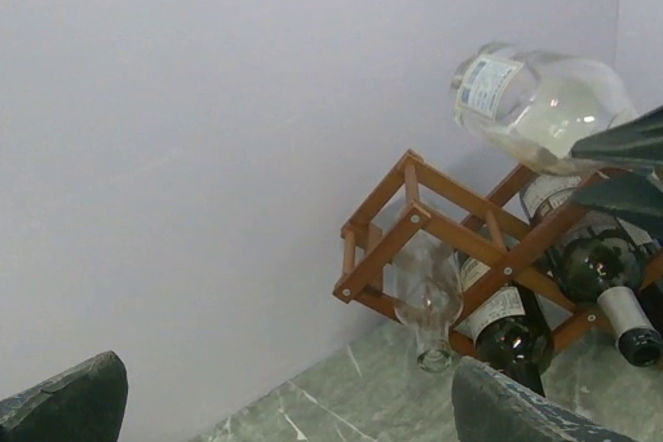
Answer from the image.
In the pointing direction, the distance still to close between the jaws and the dark green wine bottle near column 507, row 330 is 23.5 centimetres.
Counting only the direction the gripper points, the rack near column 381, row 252 is ahead of the jaw tips by 28.9 centimetres.
Aligning the TCP with the dark green wine bottle near column 507, row 330 requires a shift to the right.
The rack lies to the gripper's right.
